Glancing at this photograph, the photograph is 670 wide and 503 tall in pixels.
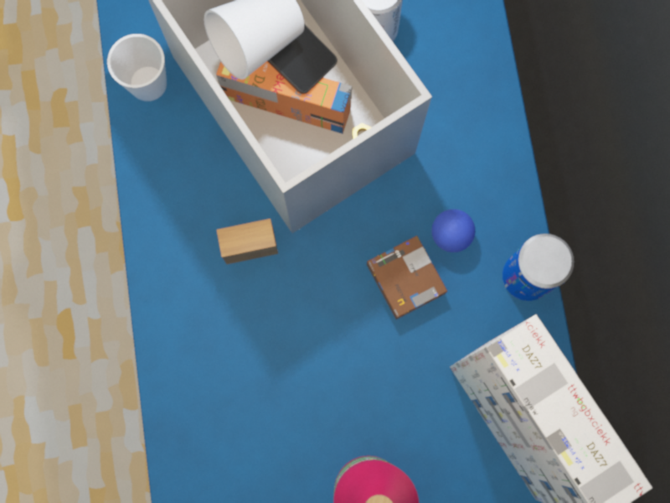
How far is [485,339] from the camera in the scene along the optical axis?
4.017 ft

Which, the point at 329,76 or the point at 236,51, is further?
the point at 329,76

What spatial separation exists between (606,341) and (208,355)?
2.044 ft

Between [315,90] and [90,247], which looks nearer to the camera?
[315,90]

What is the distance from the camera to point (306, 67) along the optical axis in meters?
1.186

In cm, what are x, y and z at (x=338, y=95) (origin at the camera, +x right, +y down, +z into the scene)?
(0.5, -19.9, 119.0)

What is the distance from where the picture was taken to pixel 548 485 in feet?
3.415

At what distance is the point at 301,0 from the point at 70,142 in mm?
810

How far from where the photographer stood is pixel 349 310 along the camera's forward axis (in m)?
1.232

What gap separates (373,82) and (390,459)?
0.486 metres

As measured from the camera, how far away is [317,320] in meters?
1.229

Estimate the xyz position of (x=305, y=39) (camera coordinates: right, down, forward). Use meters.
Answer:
(-0.038, -0.269, 1.191)

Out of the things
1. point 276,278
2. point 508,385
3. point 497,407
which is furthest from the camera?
point 276,278

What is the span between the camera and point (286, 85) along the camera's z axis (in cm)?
119.3

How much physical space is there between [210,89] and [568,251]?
465mm

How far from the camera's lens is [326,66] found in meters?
1.193

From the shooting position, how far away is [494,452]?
1.198m
